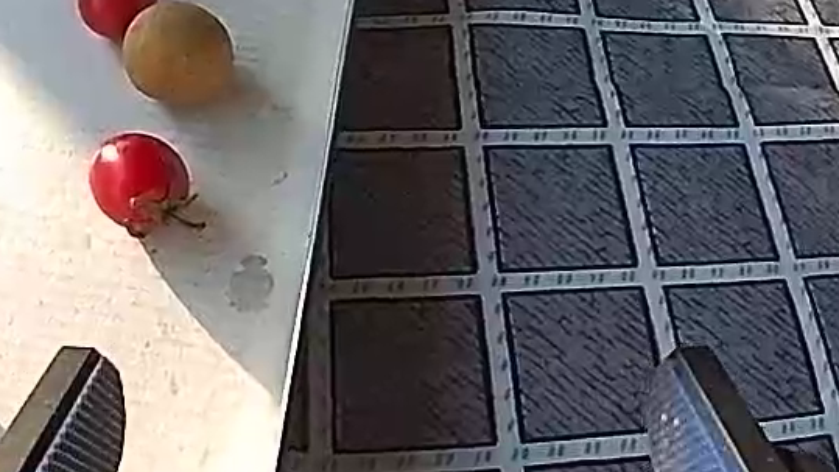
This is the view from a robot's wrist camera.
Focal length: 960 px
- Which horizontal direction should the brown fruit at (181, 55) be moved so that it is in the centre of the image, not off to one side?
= right
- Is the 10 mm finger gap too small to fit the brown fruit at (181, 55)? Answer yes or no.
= yes
